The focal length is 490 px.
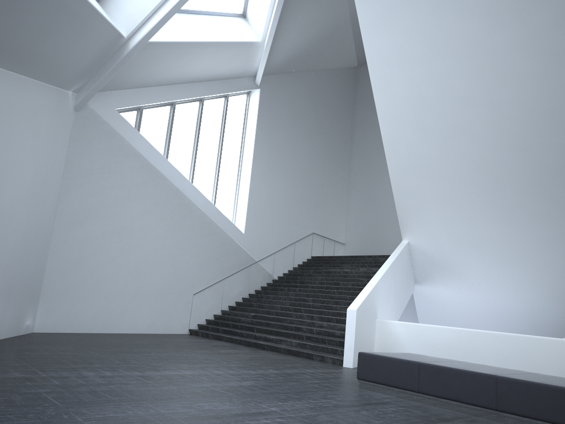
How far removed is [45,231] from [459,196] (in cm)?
1055

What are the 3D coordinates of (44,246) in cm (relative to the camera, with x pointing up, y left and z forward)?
(-82, 564, 1161)

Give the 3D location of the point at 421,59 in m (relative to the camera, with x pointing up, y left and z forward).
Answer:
(3.47, -3.17, 11.18)

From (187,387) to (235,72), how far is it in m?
13.3

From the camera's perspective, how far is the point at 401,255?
50.6ft

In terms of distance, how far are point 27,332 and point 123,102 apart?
6593 millimetres

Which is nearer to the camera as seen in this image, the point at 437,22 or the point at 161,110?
the point at 437,22

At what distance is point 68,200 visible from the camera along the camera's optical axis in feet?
40.6

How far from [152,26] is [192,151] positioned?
6.18 meters

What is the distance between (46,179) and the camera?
11128 mm

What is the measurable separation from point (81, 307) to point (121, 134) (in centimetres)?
483

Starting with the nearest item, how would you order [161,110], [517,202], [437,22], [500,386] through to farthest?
[500,386]
[437,22]
[517,202]
[161,110]

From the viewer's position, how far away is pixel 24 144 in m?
9.56

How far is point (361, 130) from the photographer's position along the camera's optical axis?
2630 cm

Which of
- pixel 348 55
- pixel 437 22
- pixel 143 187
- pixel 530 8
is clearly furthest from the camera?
pixel 348 55

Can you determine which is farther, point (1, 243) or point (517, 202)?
point (517, 202)

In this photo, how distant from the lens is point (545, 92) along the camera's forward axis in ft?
31.5

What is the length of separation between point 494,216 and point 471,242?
156cm

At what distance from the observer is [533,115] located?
10120 mm

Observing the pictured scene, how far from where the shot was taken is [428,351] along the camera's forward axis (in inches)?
444

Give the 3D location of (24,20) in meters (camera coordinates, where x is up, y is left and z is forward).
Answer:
(3.00, 4.05, 7.68)

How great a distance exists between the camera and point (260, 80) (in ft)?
61.8
